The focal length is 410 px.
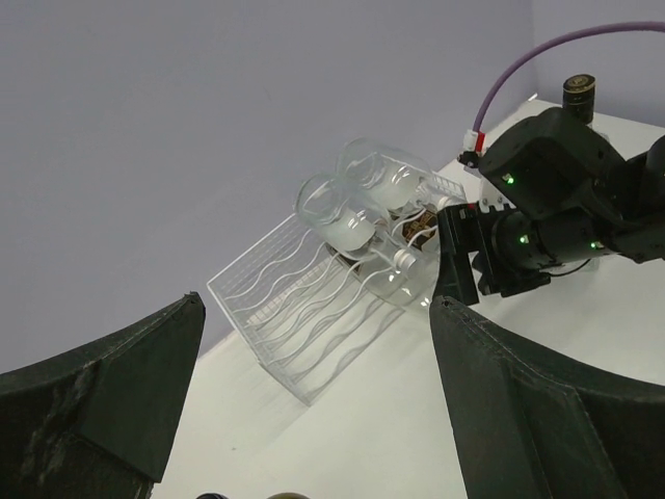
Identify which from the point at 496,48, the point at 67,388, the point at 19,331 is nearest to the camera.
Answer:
the point at 67,388

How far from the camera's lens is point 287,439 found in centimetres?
58.4

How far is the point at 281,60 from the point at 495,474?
0.604 metres

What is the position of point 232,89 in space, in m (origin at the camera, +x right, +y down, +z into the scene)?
(-0.145, -0.232, 0.571)

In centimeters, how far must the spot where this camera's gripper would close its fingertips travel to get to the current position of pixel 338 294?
57.7

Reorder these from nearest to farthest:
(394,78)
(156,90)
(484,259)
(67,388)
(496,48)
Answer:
(67,388)
(484,259)
(156,90)
(394,78)
(496,48)

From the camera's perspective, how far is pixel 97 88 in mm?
490

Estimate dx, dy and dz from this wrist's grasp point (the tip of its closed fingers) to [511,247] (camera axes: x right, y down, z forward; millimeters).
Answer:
(169, -25, 225)

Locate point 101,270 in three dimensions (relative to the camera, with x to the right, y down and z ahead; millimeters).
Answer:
(-346, 24, 597)

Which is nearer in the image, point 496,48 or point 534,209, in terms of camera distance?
point 534,209

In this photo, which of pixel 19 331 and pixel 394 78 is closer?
pixel 19 331

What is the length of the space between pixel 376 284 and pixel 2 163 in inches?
20.79

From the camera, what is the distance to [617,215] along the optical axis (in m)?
0.281

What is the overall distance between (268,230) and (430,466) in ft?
1.436

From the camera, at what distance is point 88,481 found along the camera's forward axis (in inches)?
3.16

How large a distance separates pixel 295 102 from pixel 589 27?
0.544m

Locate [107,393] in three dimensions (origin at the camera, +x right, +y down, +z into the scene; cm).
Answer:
(-4.9, 3.0, 8.6)

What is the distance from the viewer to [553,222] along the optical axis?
32.4 cm

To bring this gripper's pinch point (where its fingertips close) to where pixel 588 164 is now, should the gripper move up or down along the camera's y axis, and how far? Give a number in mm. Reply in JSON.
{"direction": "up", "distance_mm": 81}

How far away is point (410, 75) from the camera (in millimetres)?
707

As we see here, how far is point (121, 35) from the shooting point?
18.83 inches

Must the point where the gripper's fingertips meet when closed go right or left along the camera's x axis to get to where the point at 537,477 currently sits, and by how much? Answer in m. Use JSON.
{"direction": "right", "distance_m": 0.044}

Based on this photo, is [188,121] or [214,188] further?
[214,188]

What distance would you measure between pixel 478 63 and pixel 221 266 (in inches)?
24.02

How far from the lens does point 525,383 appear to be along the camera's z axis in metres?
0.077

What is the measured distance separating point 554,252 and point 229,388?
1.808ft

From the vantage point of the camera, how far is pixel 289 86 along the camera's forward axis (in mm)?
609
